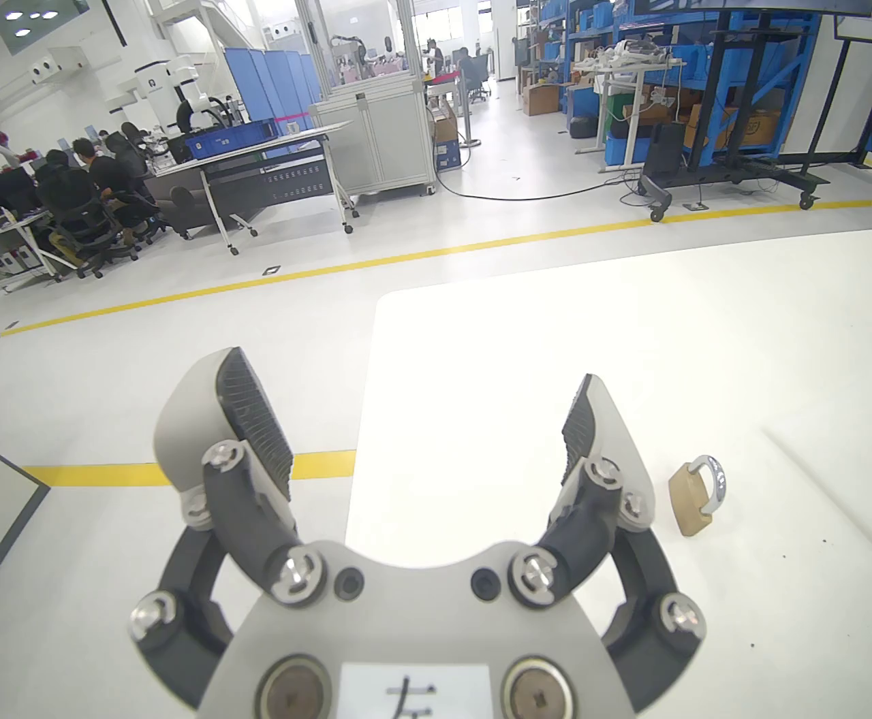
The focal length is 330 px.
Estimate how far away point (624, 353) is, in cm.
36.7
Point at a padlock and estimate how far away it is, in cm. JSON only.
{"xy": [691, 501], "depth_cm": 23.6}
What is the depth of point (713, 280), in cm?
42.4
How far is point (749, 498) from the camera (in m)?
0.24
